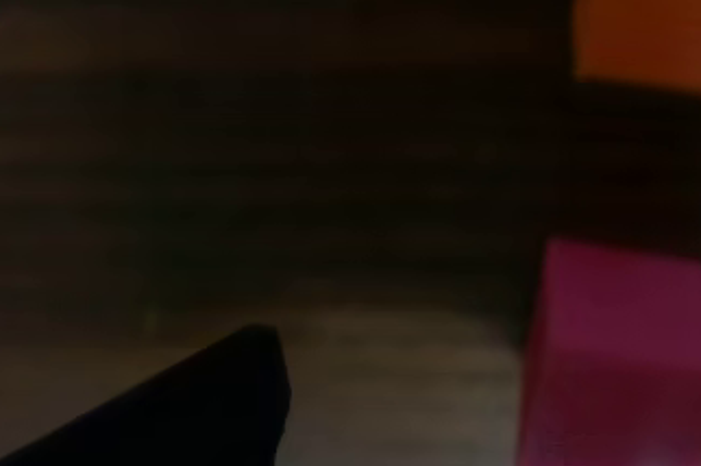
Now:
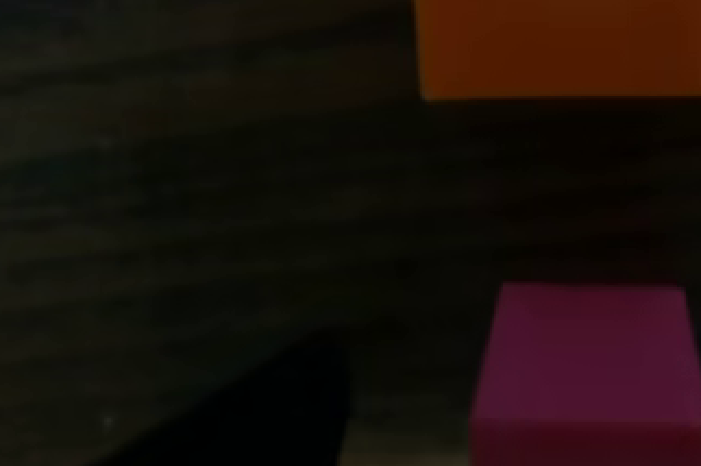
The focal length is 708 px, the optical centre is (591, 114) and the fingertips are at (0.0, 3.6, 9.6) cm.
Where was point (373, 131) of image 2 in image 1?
[463, 91]
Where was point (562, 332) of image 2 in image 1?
[608, 286]
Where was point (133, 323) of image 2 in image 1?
[199, 229]
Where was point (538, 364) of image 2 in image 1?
[593, 310]
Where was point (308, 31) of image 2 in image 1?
out of view
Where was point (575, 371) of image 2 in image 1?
[624, 319]
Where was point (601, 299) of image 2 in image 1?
[636, 263]
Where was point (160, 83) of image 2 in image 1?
[281, 19]
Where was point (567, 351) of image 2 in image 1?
[615, 302]
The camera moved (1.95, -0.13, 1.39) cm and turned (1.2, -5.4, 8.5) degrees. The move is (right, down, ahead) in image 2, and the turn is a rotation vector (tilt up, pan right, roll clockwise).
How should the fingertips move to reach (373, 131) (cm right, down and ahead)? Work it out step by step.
In image 1: (463, 91)
Lens distortion: small
Without the rotation = (463, 91) rotated by (-1.2, 5.4, -8.5) degrees = (530, 120)
Disparity in x = 530 − 373 = 157 px
Pixels from centre = 530 − 591 = -61 px
Depth = (focal length × move right − pixels from centre × move ahead) / disparity = (708 × 1.95 − (-61) × 1.39) / 157 = (1380.6 − (-84.79)) / 157 = 1465.39 / 157 = 9.3 cm
Right of the camera = (x − centre x) × depth / focal length = (373 − 591) × 9.3 / 708 = -2.9 cm
Down from the camera = (y − centre y) × depth / focal length = (131 − 114) × 9.3 / 708 = 0.2 cm
From the fingertips = (right, down, depth) − fingertips = (-2.9, 0.2, 9.3) − (0.0, 3.6, 9.6) = (-2.9, -3.4, -0.3) cm
Between the fingers? no
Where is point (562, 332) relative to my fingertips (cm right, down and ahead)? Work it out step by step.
In image 1: (608, 286)
Lens distortion: small
Without the rotation = (608, 286) rotated by (-1.2, 5.4, -8.5) degrees = (702, 294)
Disparity in x = 702 − 562 = 140 px
Pixels from centre = 702 − 591 = 111 px
Depth = (focal length × move right − pixels from centre × move ahead) / disparity = (708 × 1.95 − 111 × 1.39) / 140 = (1380.6 − 154.29) / 140 = 1226.31 / 140 = 8.8 cm
Right of the camera = (x − centre x) × depth / focal length = (562 − 591) × 8.8 / 708 = -0.4 cm
Down from the camera = (y − centre y) × depth / focal length = (332 − 114) × 8.8 / 708 = 2.7 cm
From the fingertips = (right, down, depth) − fingertips = (-0.4, 2.7, 8.8) − (0.0, 3.6, 9.6) = (-0.4, -0.9, -0.8) cm
Between the fingers? maybe
